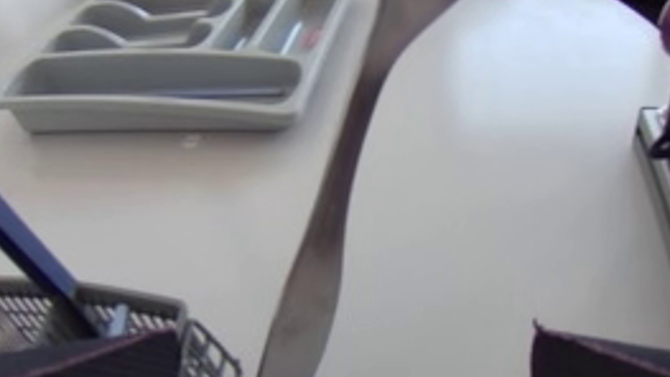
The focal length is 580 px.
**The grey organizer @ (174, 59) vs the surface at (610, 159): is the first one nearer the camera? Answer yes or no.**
no

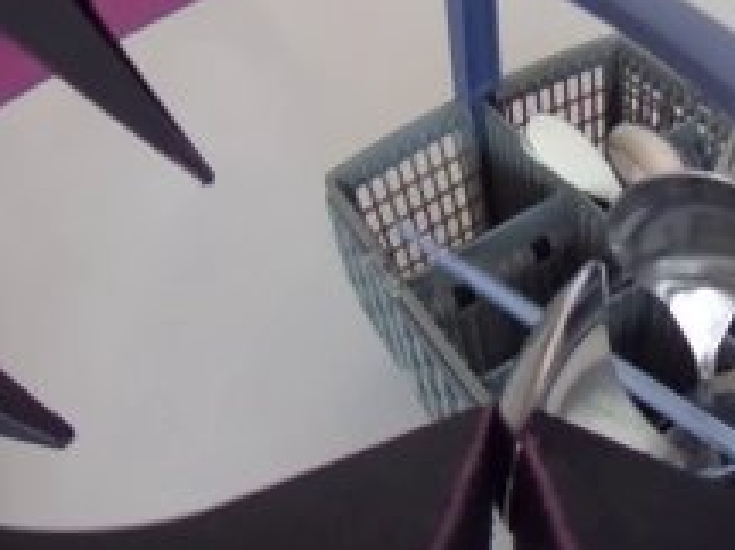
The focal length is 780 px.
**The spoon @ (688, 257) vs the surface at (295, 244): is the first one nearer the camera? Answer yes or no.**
yes

